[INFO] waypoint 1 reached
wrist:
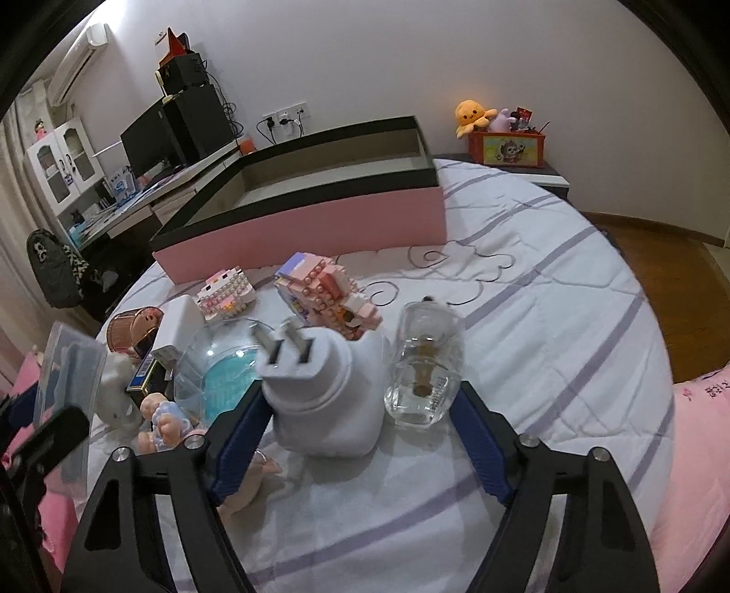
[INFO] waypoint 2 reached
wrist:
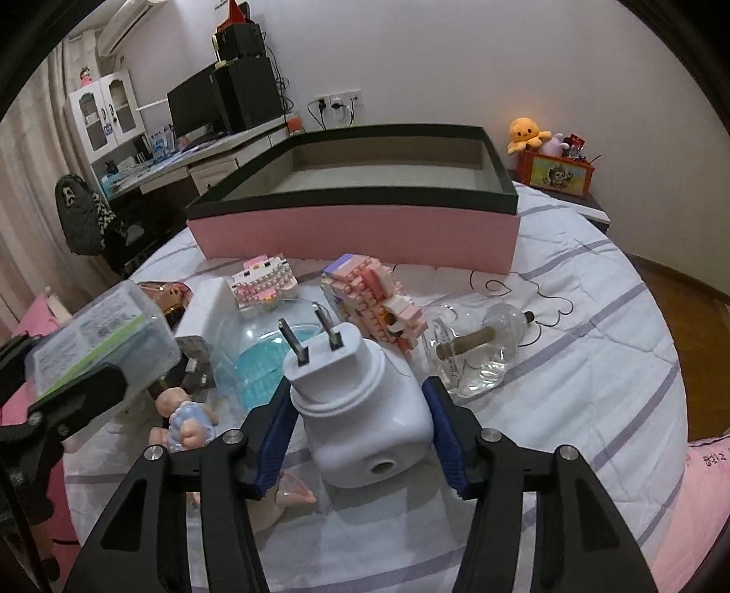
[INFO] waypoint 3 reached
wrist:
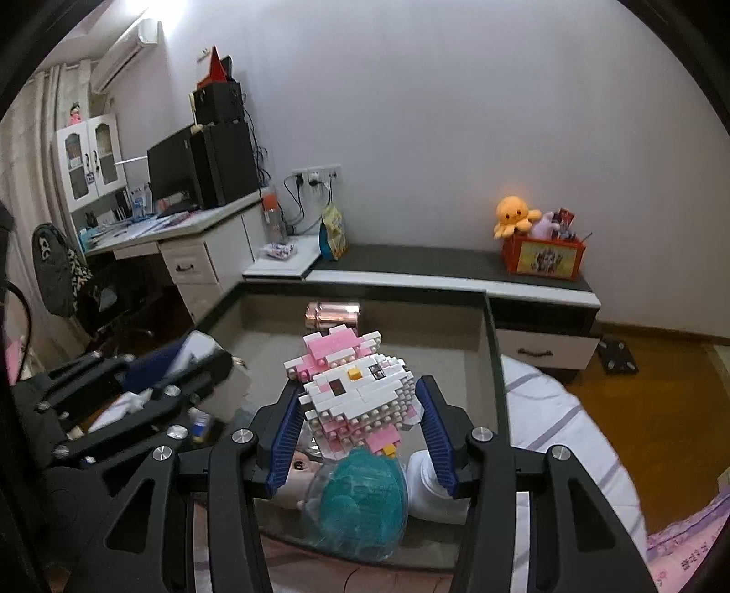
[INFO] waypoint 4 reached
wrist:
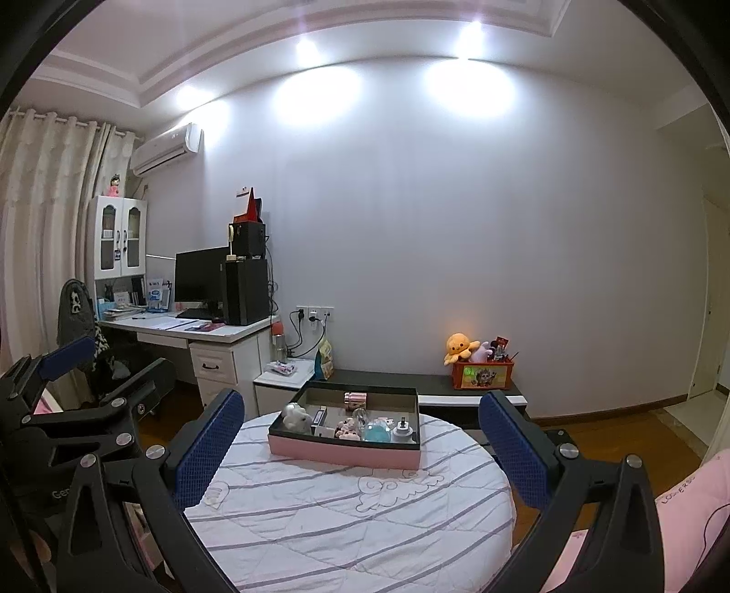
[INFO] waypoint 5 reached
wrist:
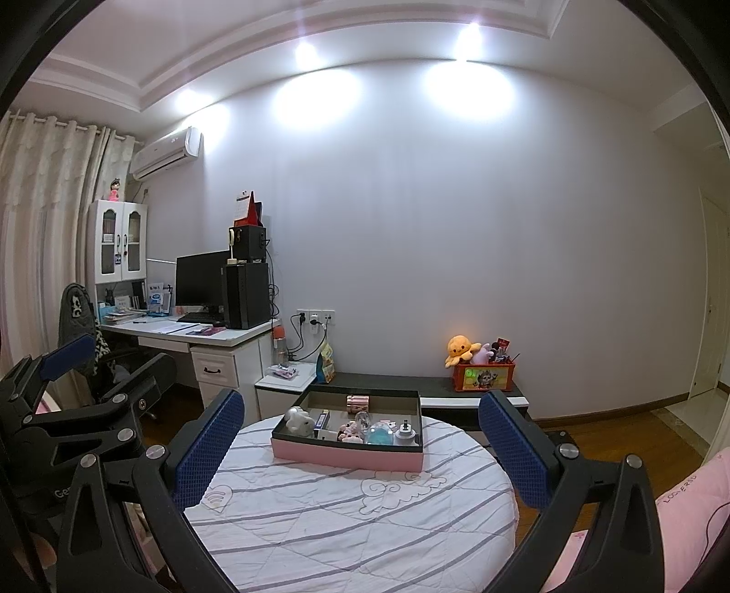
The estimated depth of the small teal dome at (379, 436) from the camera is 0.478 m.
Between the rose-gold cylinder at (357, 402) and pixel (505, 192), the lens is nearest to the rose-gold cylinder at (357, 402).
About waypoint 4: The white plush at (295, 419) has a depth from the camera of 0.468 m.
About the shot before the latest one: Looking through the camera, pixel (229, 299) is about 1.398 m away.
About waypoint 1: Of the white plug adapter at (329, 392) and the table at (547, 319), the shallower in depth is the white plug adapter.
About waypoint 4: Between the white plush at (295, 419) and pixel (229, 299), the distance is 1.130 m.
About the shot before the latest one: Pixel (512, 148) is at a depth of 1.284 m.
